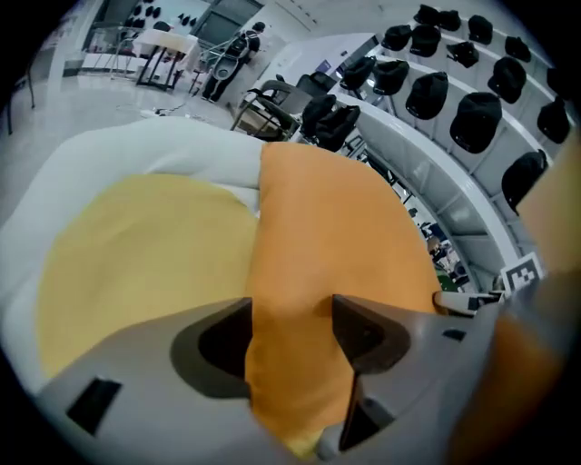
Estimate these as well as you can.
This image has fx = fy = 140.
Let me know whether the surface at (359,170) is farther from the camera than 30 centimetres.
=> No.
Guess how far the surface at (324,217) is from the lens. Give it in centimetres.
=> About 14.5 centimetres.
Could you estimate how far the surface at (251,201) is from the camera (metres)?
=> About 0.272 metres.
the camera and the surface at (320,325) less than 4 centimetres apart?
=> No.
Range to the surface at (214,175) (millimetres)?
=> About 214 millimetres.
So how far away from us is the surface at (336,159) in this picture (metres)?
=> About 0.204 metres.
